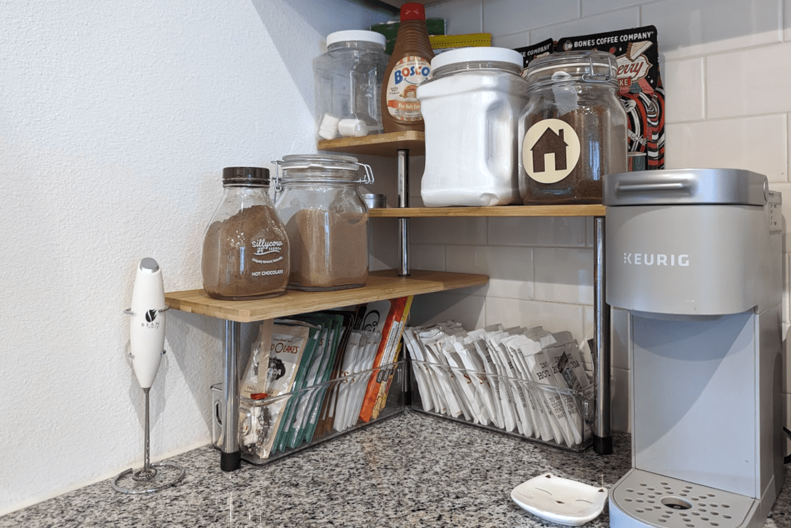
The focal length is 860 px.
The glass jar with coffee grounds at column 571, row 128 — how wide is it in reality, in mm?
108 mm
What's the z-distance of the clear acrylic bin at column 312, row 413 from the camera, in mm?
968 mm
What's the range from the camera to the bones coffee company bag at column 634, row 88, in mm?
959 mm
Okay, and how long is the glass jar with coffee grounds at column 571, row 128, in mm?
157 mm
